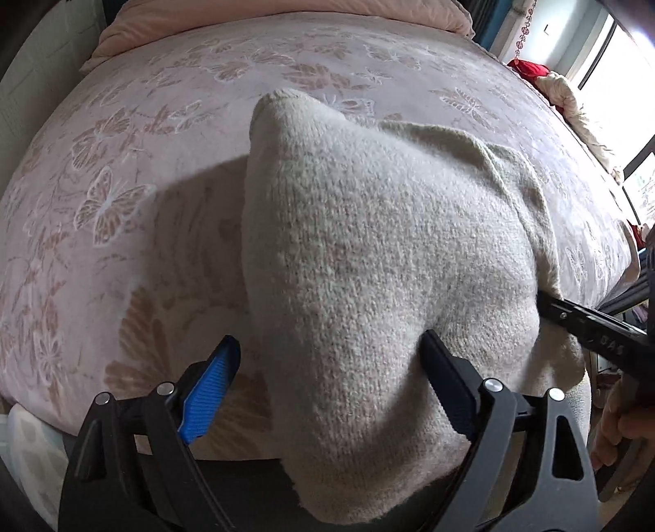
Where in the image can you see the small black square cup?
can't see any small black square cup
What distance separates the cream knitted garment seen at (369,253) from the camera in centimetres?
10.4 centimetres
